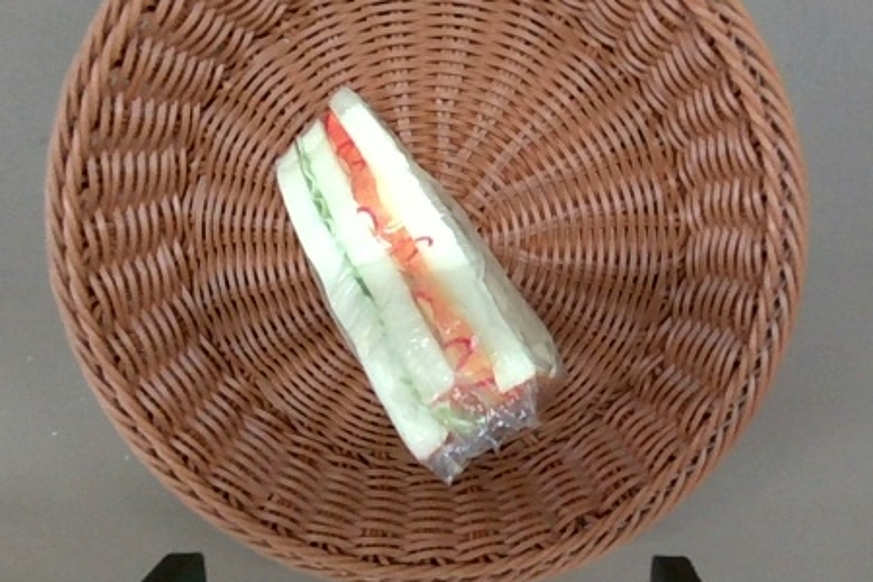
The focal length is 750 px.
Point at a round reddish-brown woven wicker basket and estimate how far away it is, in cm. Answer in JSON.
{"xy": [641, 82], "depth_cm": 31.2}
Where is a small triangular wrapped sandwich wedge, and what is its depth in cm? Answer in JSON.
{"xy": [414, 284], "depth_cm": 24.2}
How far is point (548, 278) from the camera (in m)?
0.330
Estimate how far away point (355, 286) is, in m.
0.253
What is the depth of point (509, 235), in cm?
32.5
